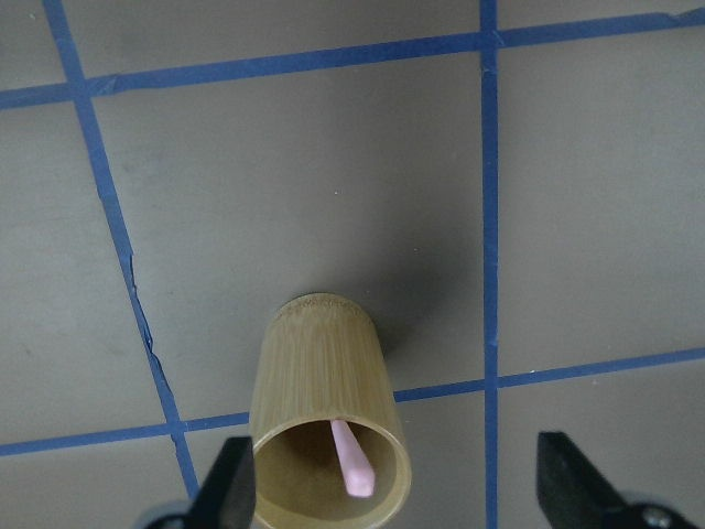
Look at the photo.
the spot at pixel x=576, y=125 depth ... 31.9 cm
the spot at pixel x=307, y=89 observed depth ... 30.0 cm
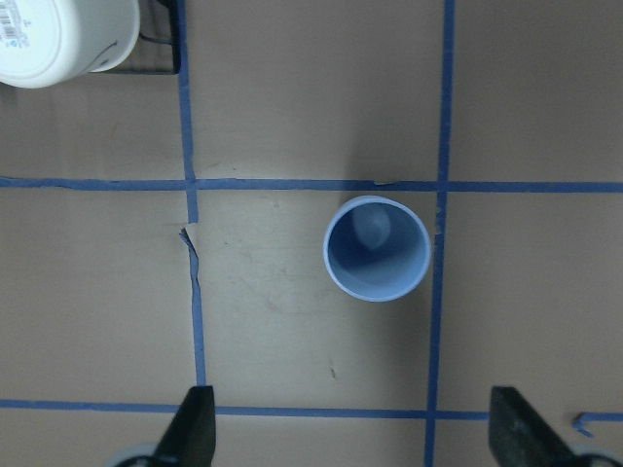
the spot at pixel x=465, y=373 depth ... 46.7 cm
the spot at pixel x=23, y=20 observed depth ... 25.9 cm
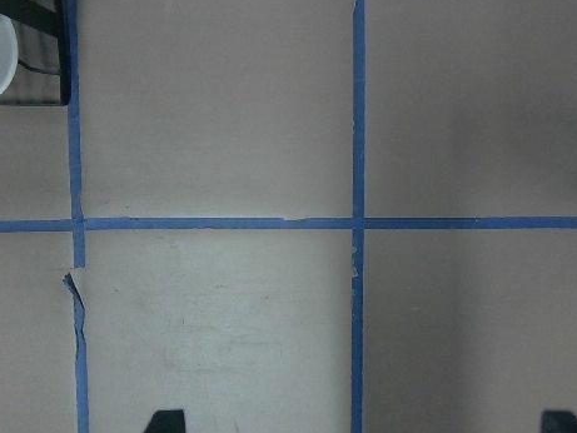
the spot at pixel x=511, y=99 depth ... 48.4 cm
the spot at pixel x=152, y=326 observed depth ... 51.4 cm
